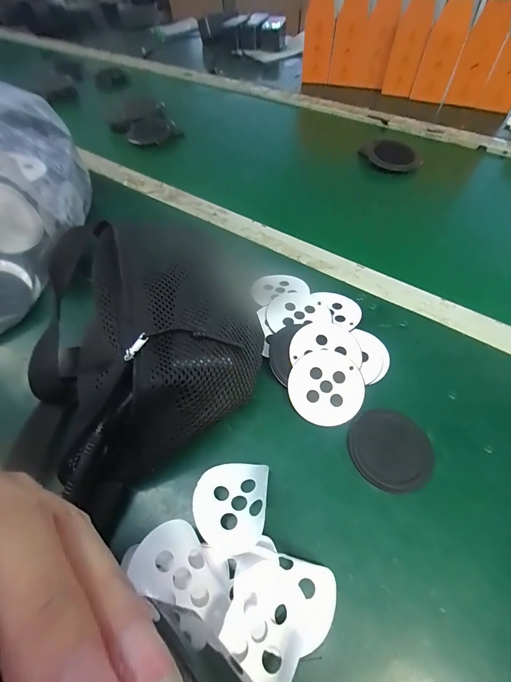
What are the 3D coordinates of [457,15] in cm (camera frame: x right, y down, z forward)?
(34.6, -55.8, 51.7)

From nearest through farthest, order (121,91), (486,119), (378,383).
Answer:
(378,383) < (486,119) < (121,91)

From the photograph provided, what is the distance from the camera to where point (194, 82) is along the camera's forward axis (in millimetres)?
698

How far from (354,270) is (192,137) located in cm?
42.3

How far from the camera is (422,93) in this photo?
598 millimetres

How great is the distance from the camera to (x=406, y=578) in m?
0.190

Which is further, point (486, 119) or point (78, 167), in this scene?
point (486, 119)

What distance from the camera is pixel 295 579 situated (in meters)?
0.188

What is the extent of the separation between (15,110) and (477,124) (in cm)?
77.8

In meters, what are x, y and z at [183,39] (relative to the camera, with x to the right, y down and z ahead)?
(-0.195, -0.820, 0.823)

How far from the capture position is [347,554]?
0.649 ft

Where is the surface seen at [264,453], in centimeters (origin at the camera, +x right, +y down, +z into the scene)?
(0.7, 8.7, 23.4)

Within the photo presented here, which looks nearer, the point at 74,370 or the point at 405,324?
the point at 74,370

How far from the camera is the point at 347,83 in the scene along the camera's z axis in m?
0.651

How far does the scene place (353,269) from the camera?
347 mm

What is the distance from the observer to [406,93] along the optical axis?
61.6cm

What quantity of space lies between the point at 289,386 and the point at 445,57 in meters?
0.706

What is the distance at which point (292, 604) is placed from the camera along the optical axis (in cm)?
18.1

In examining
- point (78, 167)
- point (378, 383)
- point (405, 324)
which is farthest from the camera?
point (78, 167)

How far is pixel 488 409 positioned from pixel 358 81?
724mm

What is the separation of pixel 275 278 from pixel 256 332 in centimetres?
10.0

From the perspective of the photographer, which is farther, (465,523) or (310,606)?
(465,523)

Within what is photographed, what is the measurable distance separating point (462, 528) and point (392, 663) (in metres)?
0.090
